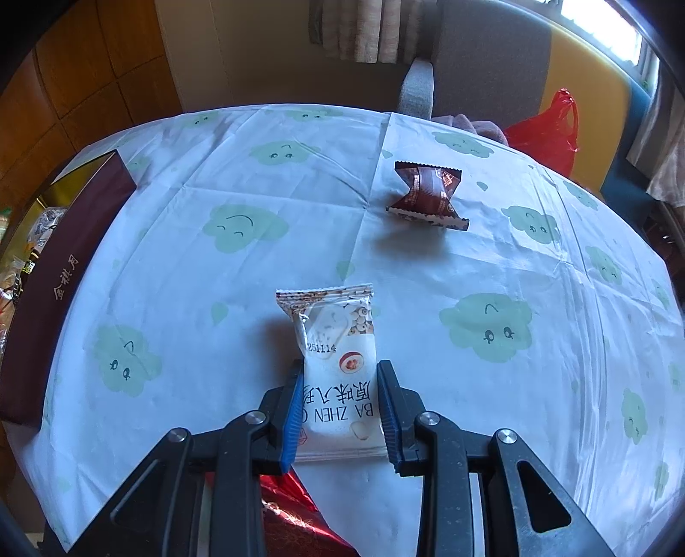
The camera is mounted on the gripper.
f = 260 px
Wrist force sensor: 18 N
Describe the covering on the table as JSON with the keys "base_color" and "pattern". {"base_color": "white", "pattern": "green clouds with faces"}
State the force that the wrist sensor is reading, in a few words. It reads 18 N.
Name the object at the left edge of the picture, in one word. Box
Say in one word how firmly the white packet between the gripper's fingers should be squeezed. Gently
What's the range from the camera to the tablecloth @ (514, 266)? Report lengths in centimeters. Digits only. 15.8
